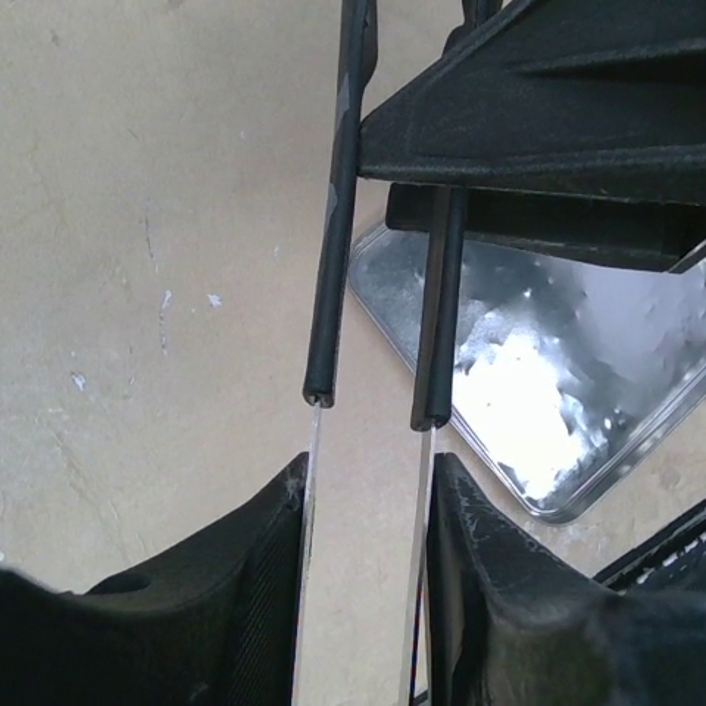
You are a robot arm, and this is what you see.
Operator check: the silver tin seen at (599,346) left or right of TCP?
Right, as far as I can tell.
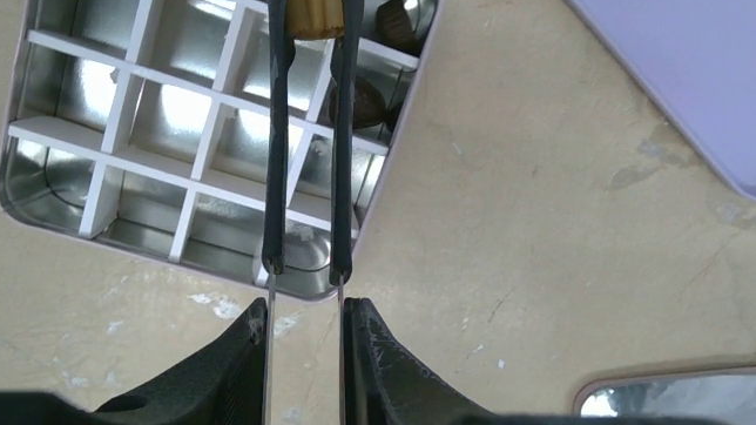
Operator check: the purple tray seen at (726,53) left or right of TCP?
Right, as far as I can tell.
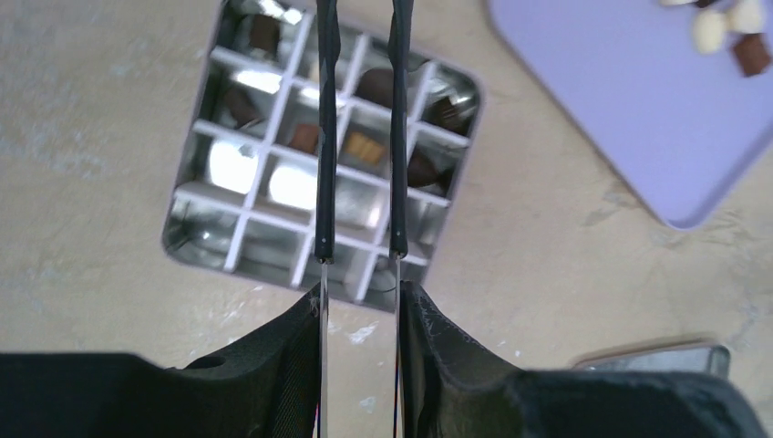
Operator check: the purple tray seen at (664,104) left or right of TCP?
Right, as far as I can tell.
